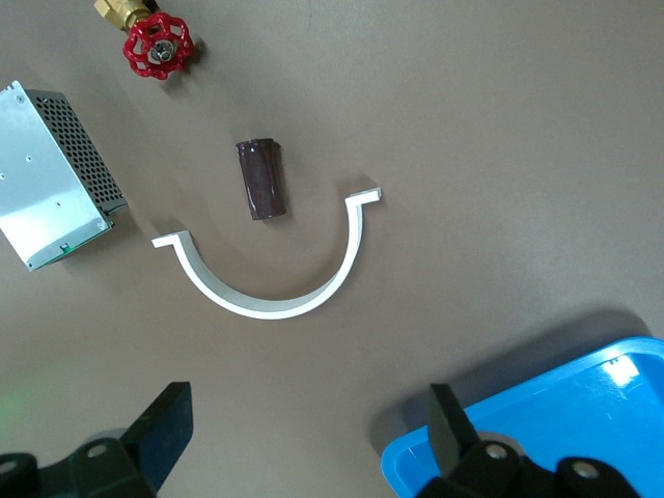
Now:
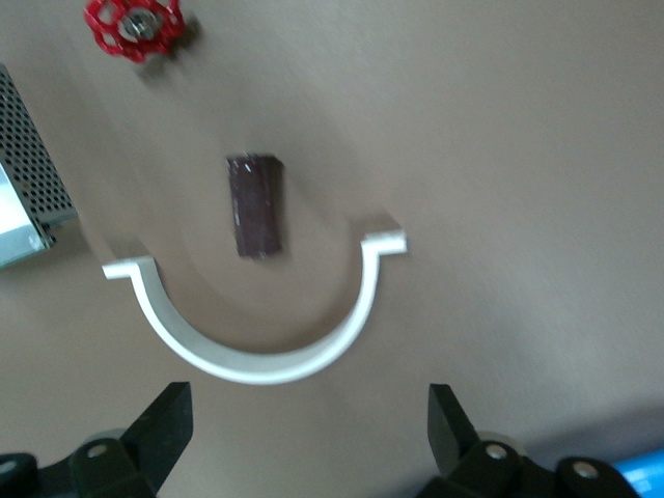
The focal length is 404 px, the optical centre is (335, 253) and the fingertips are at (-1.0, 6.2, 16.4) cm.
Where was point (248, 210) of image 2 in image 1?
[256, 183]
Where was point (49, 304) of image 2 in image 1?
[113, 276]
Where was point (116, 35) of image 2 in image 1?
[146, 62]
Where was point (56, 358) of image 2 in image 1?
[122, 318]
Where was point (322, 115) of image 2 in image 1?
[305, 103]
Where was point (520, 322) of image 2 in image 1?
[483, 250]
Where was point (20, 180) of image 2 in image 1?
[85, 179]
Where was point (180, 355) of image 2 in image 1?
[216, 303]
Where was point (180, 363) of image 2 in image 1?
[217, 309]
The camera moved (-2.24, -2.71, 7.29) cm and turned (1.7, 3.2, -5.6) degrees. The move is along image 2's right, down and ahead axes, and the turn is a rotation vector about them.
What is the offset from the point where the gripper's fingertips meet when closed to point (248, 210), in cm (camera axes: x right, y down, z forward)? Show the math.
Same point in image 1: (256, 183)
Lens distortion: small
With the camera's turn undone = (256, 183) rotated by (-1.7, -3.2, 5.6) degrees = (240, 186)
Parallax in y = 186 - 210 = -24 px
Pixels from centre = 186 - 253 = -67 px
Depth = (focal length * move down - pixels from centre * move ahead) / parallax = (404 * (-2.71) - (-67) * 7.29) / (-24) = (-1094.84 - (-488.43)) / (-24) = -606.41 / (-24) = 25.3 cm
Right of the camera = (x - centre x) * depth / focal length = (248 - 335) * 25.3 / 404 = -5.4 cm
Down from the camera = (y - centre y) * depth / focal length = (210 - 253) * 25.3 / 404 = -2.7 cm
From the fingertips = (right, down, depth) - fingertips = (-5.4, -2.7, 25.3) - (-1.0, 6.2, 16.4) = (-4.4, -8.9, 8.9) cm
Between the fingers? no
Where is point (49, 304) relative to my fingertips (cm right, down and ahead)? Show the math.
Same point in image 1: (113, 276)
Lens distortion: small
With the camera's turn undone = (113, 276) rotated by (-1.7, -3.2, 5.6) degrees = (81, 265)
Parallax in y = 265 - 304 = -39 px
Pixels from centre = 265 - 253 = 12 px
Depth = (focal length * move down - pixels from centre * move ahead) / parallax = (404 * (-2.71) - 12 * 7.29) / (-39) = (-1094.84 - 87.48) / (-39) = -1182.32 / (-39) = 30.3 cm
Right of the camera ≈ -21.8 cm
Down from the camera ≈ 3.9 cm
From the fingertips = (right, down, depth) - fingertips = (-21.8, 3.9, 30.3) - (-1.0, 6.2, 16.4) = (-20.8, -2.3, 13.9) cm
Between the fingers? no
